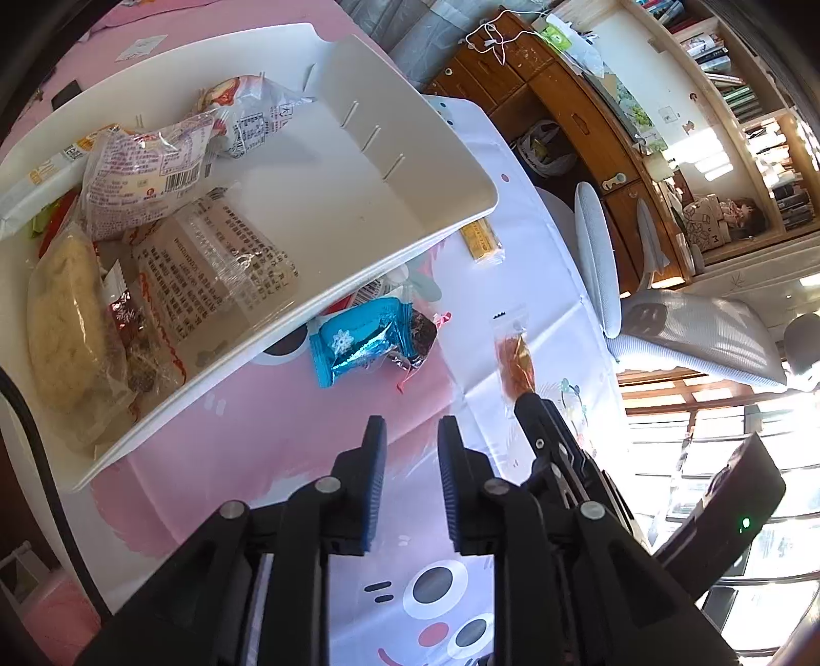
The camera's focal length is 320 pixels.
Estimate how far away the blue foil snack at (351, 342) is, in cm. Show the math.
Actual size ≈ 6.5 cm
Edges: (312, 356), (411, 322)
Size in the image = sqrt((411 - 312)^2 + (356 - 322)^2) = 105 px
Distance = focal length * actual size / size in the image = 320 * 6.5 / 105 = 19.8 cm
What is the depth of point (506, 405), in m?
0.282
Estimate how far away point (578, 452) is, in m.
0.153
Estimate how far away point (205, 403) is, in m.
0.169
